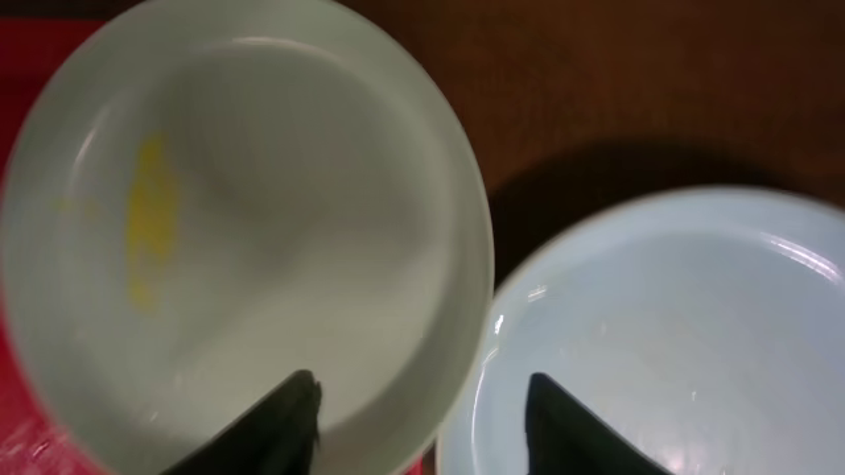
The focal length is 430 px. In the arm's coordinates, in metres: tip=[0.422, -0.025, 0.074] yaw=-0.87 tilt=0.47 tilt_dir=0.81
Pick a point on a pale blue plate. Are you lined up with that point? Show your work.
Pale blue plate: at (660, 330)
Going straight down, the gripper lands at: (428, 334)
Offset right in the picture: about 0.092 m
Offset up in the picture: about 0.001 m
Picture right, in the arm's axes = (cos(yaw), sin(yaw)) = (cos(-0.87), sin(-0.87)) = (0.645, -0.764)
Picture up, in the arm's axes = (-sin(yaw), cos(yaw)) = (0.764, 0.645)
Move = offset right * picture right + offset up * picture up = 0.092 * (0.645, -0.764) + 0.001 * (0.764, 0.645) = (0.060, -0.070) m
Goal = tip + move = (0.422, -0.025) + (0.060, -0.070) = (0.482, -0.095) m
Distance to move = sqrt(0.060^2 + (-0.070)^2) = 0.092 m
Lined up (within 0.02 m)? 0.092 >= 0.02, so no
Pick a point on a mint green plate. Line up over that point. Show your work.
Mint green plate: at (251, 224)
Going straight down, the gripper lands at: (428, 334)
Offset right in the picture: about -0.071 m
Offset up in the picture: about 0.042 m
Picture right, in the arm's axes = (cos(yaw), sin(yaw)) = (cos(-0.87), sin(-0.87)) = (0.645, -0.764)
Picture up, in the arm's axes = (-sin(yaw), cos(yaw)) = (0.764, 0.645)
Move = offset right * picture right + offset up * picture up = -0.071 * (0.645, -0.764) + 0.042 * (0.764, 0.645) = (-0.014, 0.081) m
Goal = tip + move = (0.422, -0.025) + (-0.014, 0.081) = (0.408, 0.056) m
Distance to move = sqrt((-0.014)^2 + 0.081^2) = 0.082 m
Lined up already (within 0.02 m)? 0.082 >= 0.02, so no
